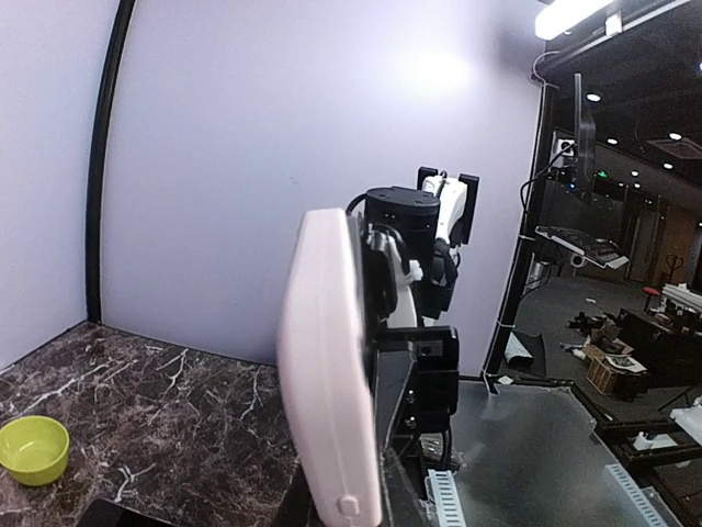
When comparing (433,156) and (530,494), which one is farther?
(433,156)

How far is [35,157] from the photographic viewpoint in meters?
0.565

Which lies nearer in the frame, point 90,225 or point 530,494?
point 530,494

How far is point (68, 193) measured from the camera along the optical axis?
0.698 m

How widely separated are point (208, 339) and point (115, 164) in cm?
49.1

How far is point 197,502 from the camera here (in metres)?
0.393

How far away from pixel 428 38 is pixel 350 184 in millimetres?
357

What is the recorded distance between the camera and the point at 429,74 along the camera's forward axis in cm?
69.3

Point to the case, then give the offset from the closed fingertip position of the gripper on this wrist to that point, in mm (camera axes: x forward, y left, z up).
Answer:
[330, 374], offset (-37, 4, 37)

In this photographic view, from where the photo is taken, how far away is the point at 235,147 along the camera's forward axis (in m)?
0.760

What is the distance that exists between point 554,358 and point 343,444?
11.427 feet

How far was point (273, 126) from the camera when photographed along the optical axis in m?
0.744

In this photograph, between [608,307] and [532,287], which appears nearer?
[532,287]

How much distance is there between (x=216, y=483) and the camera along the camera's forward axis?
43.3 cm

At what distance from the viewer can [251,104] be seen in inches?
28.93

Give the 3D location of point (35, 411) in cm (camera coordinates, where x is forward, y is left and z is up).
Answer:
(44.3, 50.4, -24.0)

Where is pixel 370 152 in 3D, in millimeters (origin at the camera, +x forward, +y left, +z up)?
(743, -57, 230)

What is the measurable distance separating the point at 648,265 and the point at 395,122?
6095 millimetres
